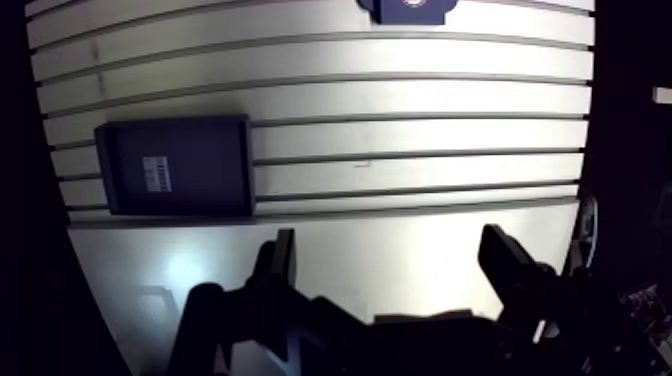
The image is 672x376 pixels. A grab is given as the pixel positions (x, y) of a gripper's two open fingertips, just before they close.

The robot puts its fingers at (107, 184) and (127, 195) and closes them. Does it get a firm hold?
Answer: No

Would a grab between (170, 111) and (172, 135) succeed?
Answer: Yes

